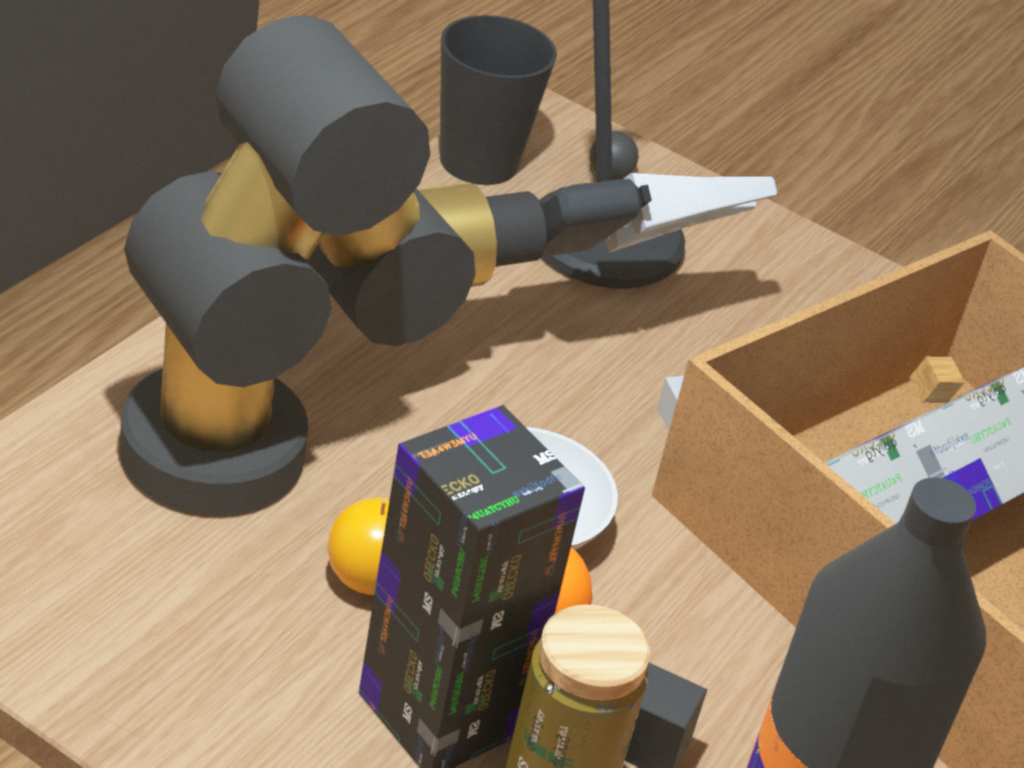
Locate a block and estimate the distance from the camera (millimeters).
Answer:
(937,379), 1396 millimeters

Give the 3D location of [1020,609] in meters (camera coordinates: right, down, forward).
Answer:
(0.333, 0.148, 1.349)

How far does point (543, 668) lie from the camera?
1.099m

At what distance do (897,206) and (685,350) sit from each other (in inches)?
70.21

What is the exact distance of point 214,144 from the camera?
2974 mm

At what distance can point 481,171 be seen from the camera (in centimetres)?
162.0

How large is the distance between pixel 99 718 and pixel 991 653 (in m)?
0.509

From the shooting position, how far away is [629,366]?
4.872ft

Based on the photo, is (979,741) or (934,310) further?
(934,310)

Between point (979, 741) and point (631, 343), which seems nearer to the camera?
point (979, 741)

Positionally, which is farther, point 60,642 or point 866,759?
point 60,642

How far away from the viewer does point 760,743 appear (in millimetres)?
1054

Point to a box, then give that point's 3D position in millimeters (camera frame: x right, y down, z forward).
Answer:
(466, 584), at (-24, 104, 1070)

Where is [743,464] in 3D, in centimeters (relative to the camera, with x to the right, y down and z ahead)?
(14.6, 5.1, 129.8)

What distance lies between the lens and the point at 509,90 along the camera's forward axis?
5.125ft

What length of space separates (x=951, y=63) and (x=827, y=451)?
2292mm

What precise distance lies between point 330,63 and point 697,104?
2.218 m

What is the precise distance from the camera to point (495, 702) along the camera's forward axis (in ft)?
3.813

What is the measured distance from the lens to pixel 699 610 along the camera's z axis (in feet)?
4.288
